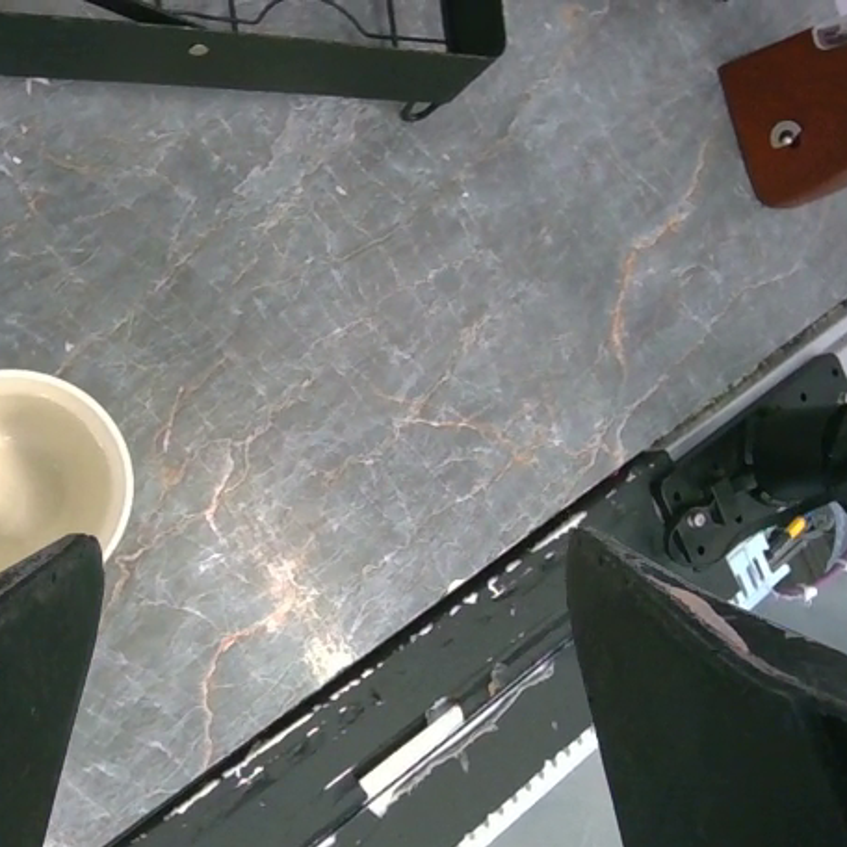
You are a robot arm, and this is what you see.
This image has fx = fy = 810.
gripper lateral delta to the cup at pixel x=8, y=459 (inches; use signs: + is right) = -6
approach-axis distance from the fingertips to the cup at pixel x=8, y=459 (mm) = 147
